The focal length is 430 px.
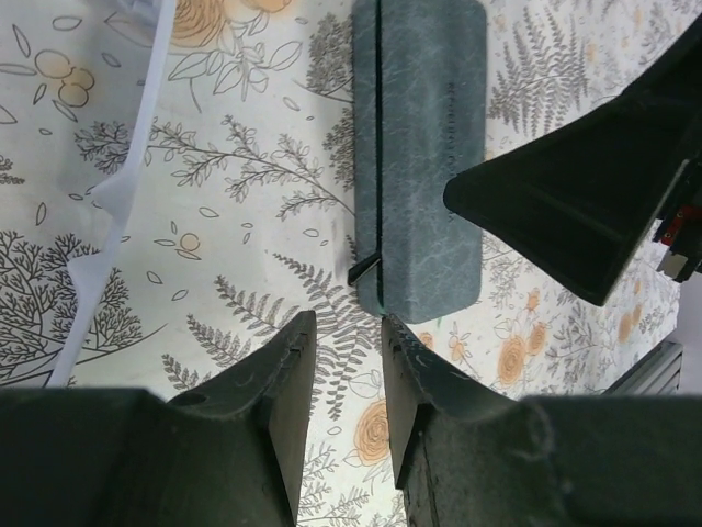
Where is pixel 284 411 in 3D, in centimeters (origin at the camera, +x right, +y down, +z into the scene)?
(-1.3, 2.6, 7.9)

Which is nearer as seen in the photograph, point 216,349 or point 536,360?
point 216,349

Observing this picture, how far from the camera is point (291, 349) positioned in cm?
10.5

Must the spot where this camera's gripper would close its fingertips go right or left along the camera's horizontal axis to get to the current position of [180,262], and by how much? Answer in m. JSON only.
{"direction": "left", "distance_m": 0.066}

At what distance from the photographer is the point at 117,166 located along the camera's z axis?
0.496ft

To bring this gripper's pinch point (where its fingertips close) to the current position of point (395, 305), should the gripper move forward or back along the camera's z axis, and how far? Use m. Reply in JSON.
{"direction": "forward", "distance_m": 0.058}

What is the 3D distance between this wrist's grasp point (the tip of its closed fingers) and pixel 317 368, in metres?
0.080

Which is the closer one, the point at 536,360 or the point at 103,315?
the point at 103,315

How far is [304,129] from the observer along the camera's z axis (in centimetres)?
19.8

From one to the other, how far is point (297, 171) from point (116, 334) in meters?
0.101

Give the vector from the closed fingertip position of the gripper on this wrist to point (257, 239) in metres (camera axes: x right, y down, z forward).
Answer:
(-0.040, -0.032, 0.041)

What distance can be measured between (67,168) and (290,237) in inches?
3.57

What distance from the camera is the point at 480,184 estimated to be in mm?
175

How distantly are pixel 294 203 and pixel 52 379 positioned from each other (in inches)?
4.54

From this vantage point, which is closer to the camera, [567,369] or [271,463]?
[271,463]

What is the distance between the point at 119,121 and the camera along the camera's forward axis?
150 mm

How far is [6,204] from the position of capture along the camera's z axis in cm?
13.3

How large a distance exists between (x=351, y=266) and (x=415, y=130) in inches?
3.00

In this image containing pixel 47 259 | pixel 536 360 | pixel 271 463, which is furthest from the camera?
pixel 536 360

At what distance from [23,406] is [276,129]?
0.172 m

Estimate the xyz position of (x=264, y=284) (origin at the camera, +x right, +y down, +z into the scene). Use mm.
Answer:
(-40, 8, 195)

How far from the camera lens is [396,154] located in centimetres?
19.5

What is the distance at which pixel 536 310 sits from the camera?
0.365 m

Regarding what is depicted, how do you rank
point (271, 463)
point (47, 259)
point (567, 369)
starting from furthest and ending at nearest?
point (567, 369) > point (47, 259) > point (271, 463)

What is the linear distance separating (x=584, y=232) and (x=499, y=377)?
21.5 cm

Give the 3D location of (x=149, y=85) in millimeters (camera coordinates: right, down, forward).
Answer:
(-56, -50, 117)

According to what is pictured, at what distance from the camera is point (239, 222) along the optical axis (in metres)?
0.183
